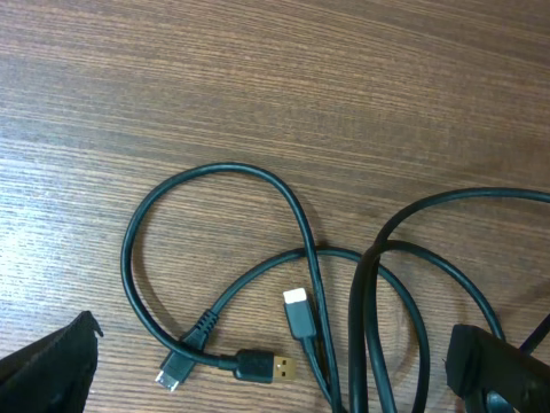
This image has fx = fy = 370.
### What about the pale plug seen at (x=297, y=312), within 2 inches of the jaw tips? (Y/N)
N

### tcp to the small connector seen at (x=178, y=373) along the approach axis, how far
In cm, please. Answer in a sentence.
Measured along the approach axis, the fingertips are short of the small connector seen at (x=178, y=373) by 6.7 centimeters.

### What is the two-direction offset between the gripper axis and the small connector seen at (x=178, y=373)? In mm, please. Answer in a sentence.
The sideways and vertical offset from the gripper's axis to the small connector seen at (x=178, y=373) is 53 millimeters left and 89 millimeters down.

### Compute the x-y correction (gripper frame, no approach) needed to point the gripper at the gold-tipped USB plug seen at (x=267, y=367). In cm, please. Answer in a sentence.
To center the gold-tipped USB plug seen at (x=267, y=367) on the tool axis, the gripper moves 0.6 centimeters left and 8.6 centimeters down.

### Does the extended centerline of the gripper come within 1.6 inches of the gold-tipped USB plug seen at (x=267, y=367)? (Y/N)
N

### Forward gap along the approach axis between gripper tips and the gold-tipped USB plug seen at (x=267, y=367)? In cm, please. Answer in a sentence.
Along the tool axis, the gold-tipped USB plug seen at (x=267, y=367) sits beyond the tool tip by 6.9 centimeters.

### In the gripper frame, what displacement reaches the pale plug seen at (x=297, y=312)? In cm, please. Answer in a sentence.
The fingertips will meet the pale plug seen at (x=297, y=312) after a gripper-frame move of 1.0 centimeters right, 6.7 centimeters down and 9.0 centimeters forward.

